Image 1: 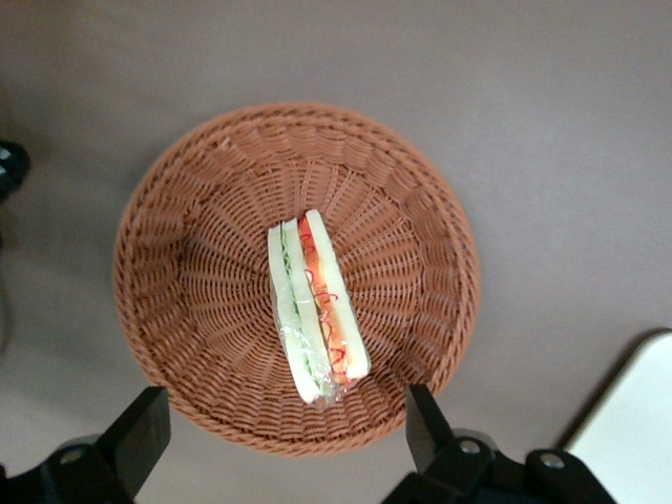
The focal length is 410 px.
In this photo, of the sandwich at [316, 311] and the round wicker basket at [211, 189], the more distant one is the round wicker basket.
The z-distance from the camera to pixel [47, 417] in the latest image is 0.43 metres.
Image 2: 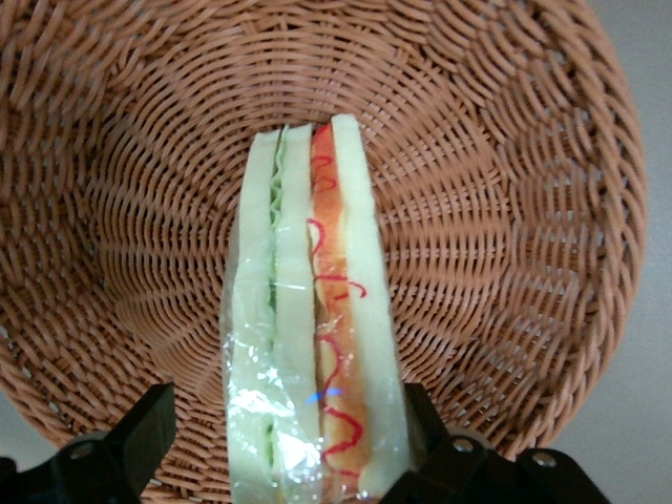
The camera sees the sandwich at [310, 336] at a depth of 0.13 metres.
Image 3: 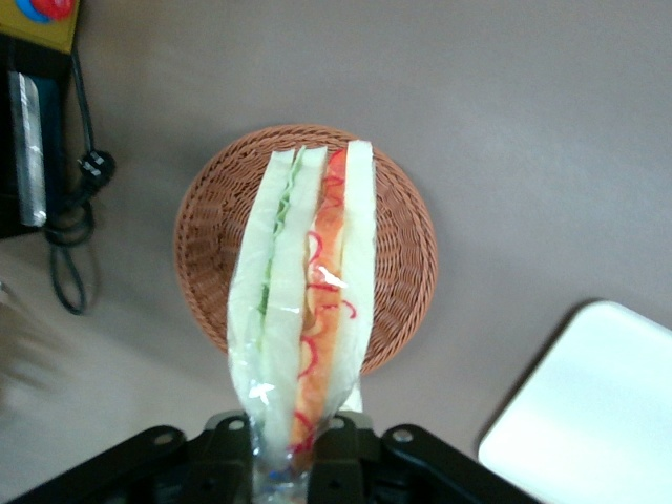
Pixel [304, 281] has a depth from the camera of 0.13 metres.
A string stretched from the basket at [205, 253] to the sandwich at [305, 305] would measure 0.39 metres.
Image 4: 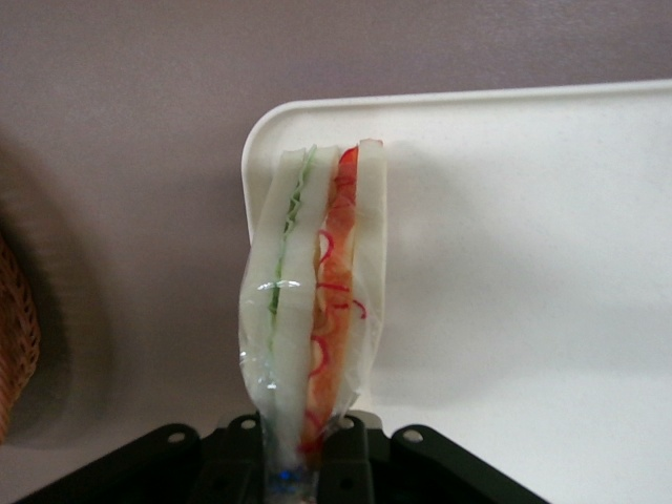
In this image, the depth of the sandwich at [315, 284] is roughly 0.12 metres.
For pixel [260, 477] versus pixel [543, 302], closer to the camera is pixel [260, 477].
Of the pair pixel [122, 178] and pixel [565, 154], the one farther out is pixel [122, 178].
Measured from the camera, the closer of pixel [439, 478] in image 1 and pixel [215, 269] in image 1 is pixel [439, 478] in image 1.
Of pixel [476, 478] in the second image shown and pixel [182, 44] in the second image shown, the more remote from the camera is pixel [182, 44] in the second image shown.
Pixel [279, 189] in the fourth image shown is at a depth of 0.16 metres.
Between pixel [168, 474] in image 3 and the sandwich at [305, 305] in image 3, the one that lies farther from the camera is the sandwich at [305, 305] in image 3.
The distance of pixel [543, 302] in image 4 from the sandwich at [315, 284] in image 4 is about 0.14 metres.
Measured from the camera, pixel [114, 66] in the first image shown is 0.35 metres away.
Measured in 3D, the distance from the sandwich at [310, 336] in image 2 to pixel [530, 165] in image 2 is 0.13 metres.
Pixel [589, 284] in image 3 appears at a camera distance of 0.46 metres.
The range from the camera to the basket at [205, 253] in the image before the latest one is 0.48 metres.
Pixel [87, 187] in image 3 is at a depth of 0.50 metres.
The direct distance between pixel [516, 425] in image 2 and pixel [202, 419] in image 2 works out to 0.17 metres.
